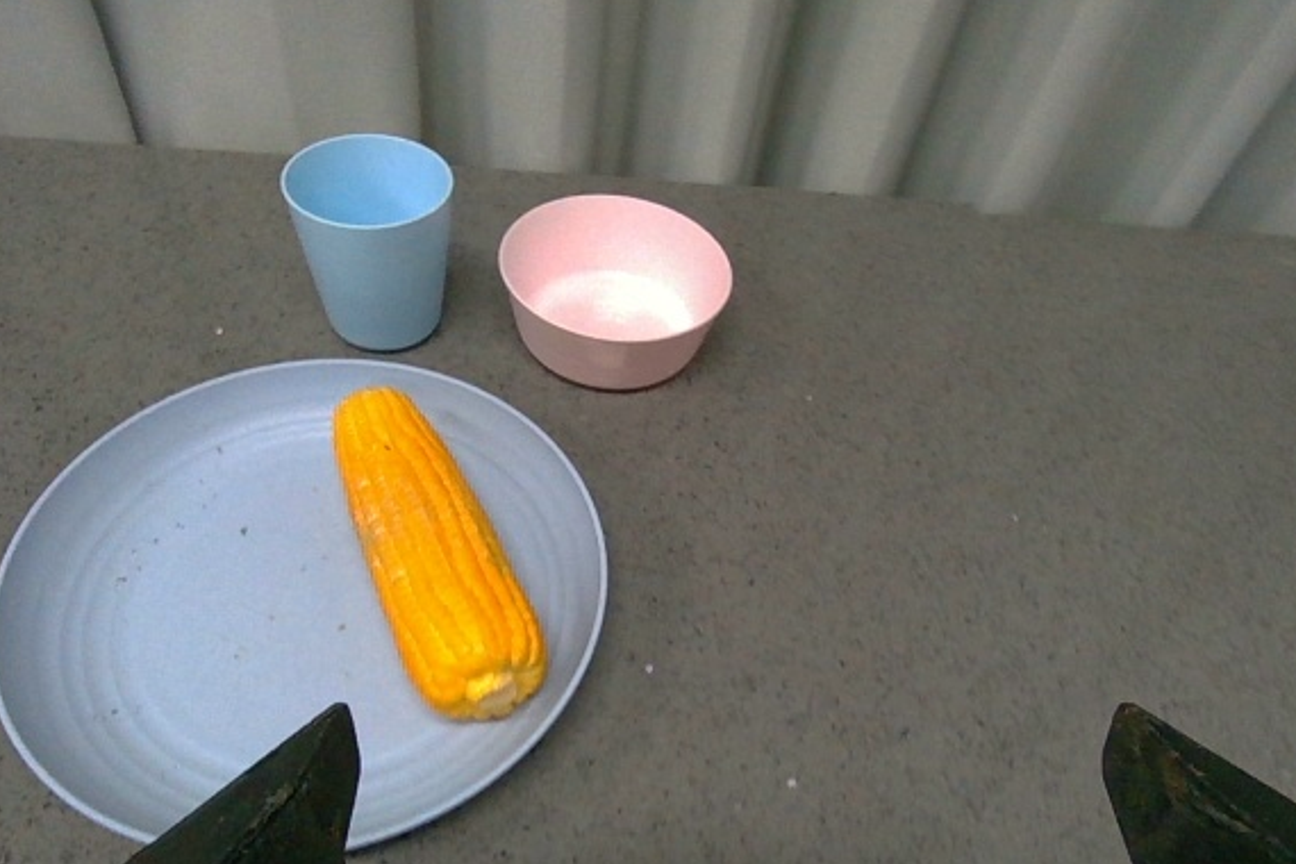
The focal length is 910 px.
Operator: To put the plate near (x=180, y=610) dead centre, is aiming the camera a bit more to the right the correct fix?
Robot: No.
Operator: Which way should the plate near (x=180, y=610) slide to reach the farther side edge of the photo, right or left?
Robot: Right.
